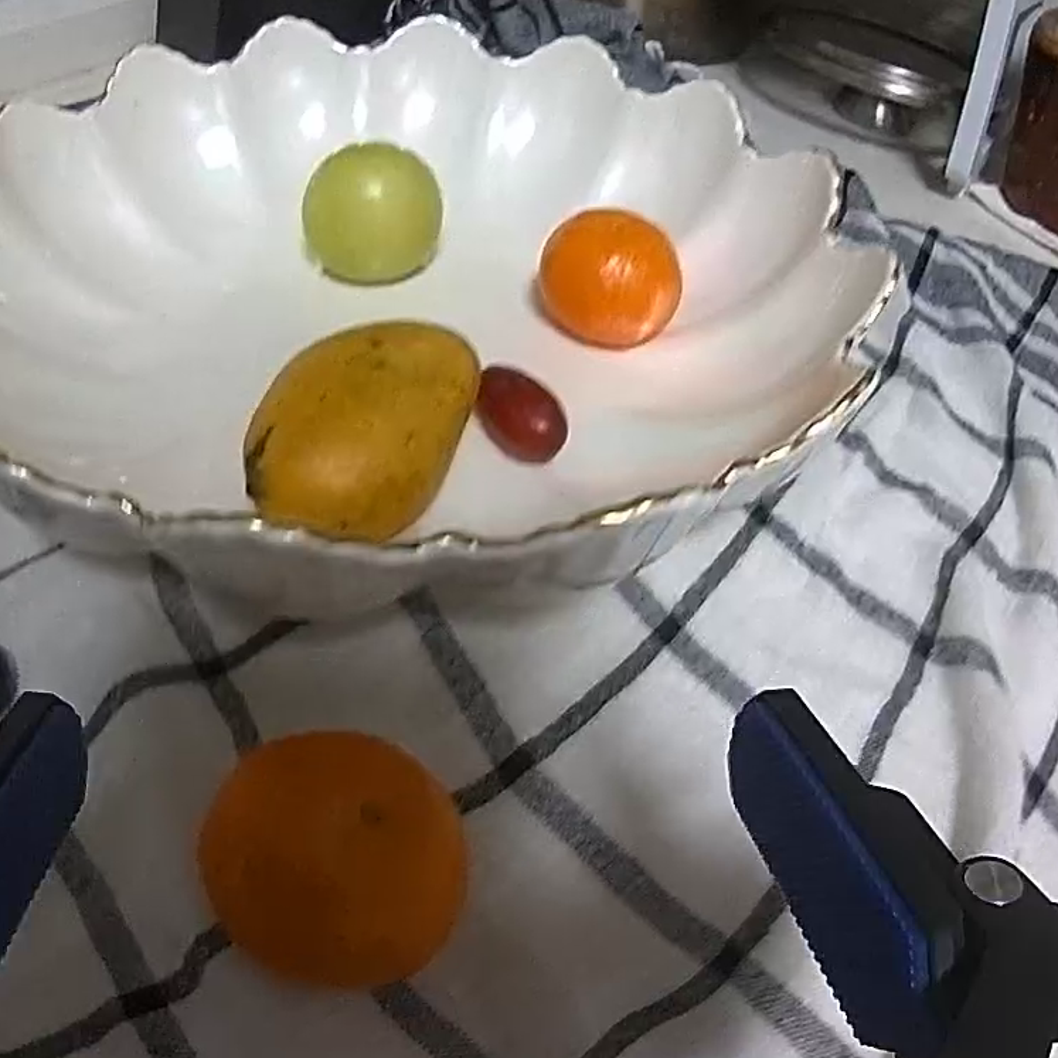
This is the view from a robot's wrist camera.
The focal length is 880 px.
For an observer way out past the green fruit located at (374, 213) and the orange located at (334, 857), facing the camera, which would be the background object, the orange located at (334, 857) or the green fruit located at (374, 213)?
=> the orange
If this image were a map with north pointing up, which of the orange located at (334, 857) or the red grape located at (523, 411) would lie further north?
=> the red grape
If the image were flipped top-to-bottom, would the red grape located at (523, 411) lie to the left or right of the orange located at (334, 857)?
=> right
With only rightward moves allowed in the camera's view, which of the red grape located at (523, 411) or the orange located at (334, 857) should be moved to close the gap between them?
=> the orange
Suppose one were moved onto the camera's line of sight to the other, both keeping their distances. Which of the mango or the orange located at (334, 857) would do the blocking?
=> the orange
